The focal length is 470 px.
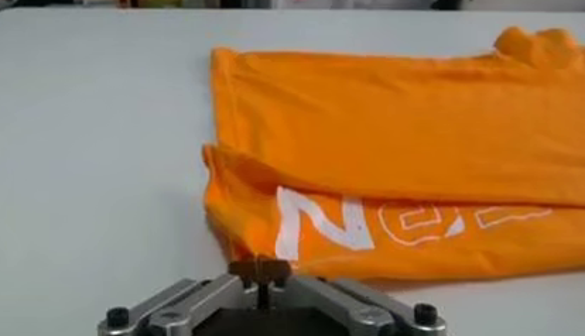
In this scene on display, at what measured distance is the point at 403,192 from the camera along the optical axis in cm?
31.9

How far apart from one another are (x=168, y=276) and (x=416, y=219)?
0.516 ft

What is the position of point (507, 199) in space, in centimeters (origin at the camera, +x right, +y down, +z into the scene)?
(14.2, 2.1, 32.8)

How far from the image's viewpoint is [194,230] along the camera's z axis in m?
0.28

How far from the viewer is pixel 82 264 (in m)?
0.24

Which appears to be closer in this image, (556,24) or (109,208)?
(109,208)

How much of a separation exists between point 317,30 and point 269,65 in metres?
0.15

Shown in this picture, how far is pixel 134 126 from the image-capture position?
1.201ft

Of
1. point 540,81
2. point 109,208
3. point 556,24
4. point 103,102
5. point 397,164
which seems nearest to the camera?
point 109,208

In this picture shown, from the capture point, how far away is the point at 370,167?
1.137ft

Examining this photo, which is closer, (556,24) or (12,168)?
(12,168)

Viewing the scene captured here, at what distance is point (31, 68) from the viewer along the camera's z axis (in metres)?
0.44

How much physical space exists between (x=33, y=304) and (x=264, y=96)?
265 mm

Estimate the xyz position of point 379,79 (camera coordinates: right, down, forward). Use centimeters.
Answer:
(8.4, -8.7, 46.9)

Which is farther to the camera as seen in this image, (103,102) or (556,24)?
(556,24)

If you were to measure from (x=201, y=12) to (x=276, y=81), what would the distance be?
0.829 feet

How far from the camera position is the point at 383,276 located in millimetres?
269

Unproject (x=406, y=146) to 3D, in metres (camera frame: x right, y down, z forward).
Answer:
(0.088, -0.017, 0.377)

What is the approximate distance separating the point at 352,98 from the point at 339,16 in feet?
0.85

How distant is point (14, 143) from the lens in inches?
13.00

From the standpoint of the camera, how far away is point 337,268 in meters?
0.27

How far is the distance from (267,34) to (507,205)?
1.164 feet

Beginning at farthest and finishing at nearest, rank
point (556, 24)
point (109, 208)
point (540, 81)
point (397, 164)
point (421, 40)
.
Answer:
point (556, 24), point (421, 40), point (540, 81), point (397, 164), point (109, 208)
